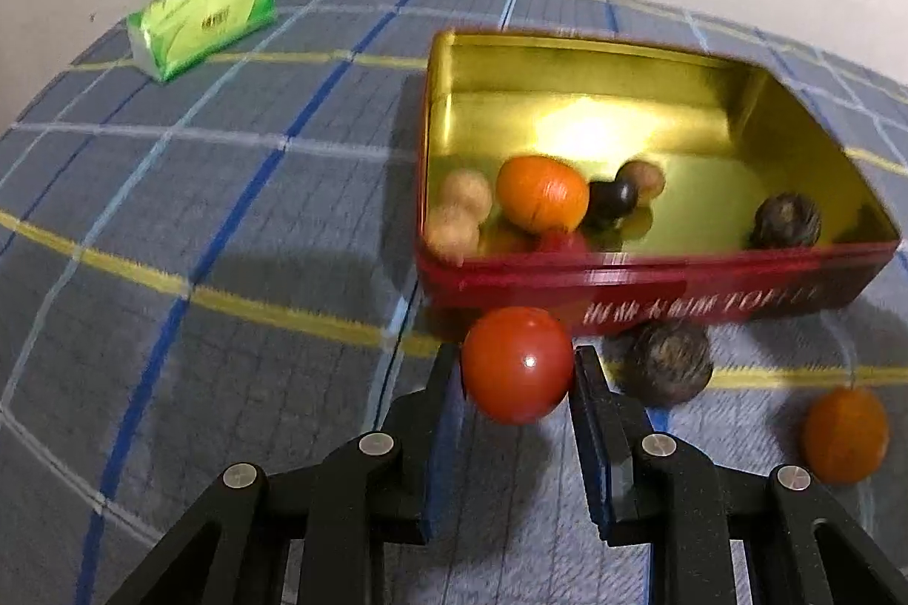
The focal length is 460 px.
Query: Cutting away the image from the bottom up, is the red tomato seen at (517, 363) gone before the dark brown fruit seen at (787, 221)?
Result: Yes.
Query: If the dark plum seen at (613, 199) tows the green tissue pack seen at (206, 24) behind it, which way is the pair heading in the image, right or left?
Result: Right.
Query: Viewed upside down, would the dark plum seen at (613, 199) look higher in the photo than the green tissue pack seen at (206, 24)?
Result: Yes.
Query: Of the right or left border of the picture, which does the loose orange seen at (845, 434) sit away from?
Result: Left.
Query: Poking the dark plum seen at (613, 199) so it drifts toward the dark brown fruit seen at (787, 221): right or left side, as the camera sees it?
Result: Left.
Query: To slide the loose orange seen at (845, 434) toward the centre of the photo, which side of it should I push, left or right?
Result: Right.
